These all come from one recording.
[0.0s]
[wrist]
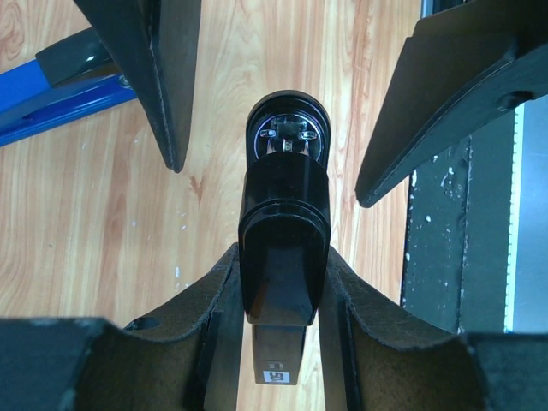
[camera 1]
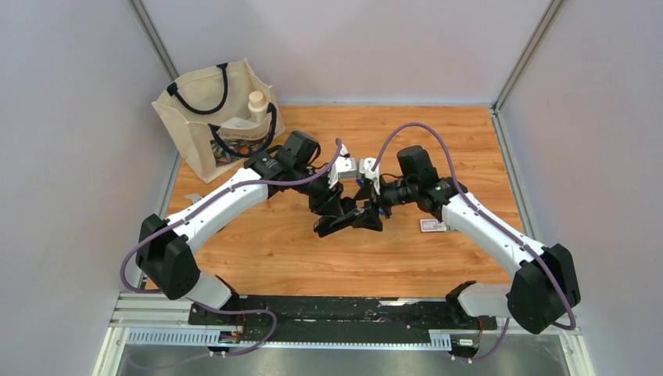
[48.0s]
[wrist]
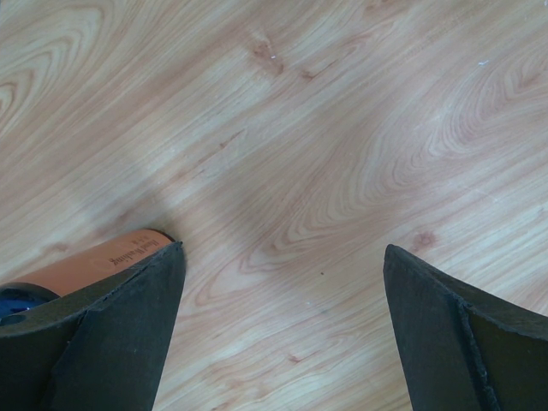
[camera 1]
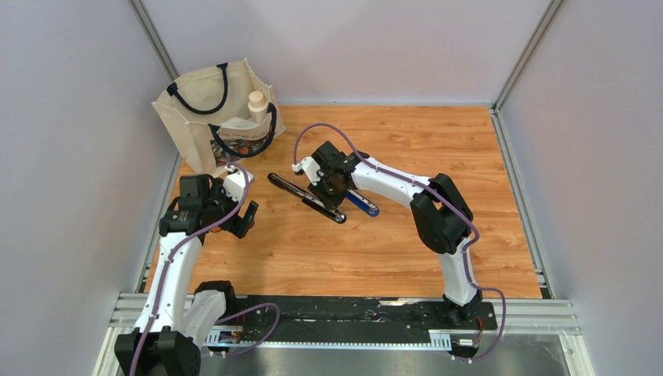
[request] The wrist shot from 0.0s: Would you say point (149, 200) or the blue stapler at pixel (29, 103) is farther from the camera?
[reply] Point (149, 200)
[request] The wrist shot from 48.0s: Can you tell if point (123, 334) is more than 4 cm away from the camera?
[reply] Yes
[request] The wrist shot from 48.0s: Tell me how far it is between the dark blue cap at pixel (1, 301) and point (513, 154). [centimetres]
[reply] ~30.2 cm
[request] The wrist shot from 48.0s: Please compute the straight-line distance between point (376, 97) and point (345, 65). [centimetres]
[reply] ~3.0 cm
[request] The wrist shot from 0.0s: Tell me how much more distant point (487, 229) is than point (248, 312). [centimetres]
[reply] ~29.2 cm
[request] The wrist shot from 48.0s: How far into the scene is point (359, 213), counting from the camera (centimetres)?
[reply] ~26.2 cm
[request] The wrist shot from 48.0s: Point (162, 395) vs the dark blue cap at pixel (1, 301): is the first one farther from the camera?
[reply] Yes
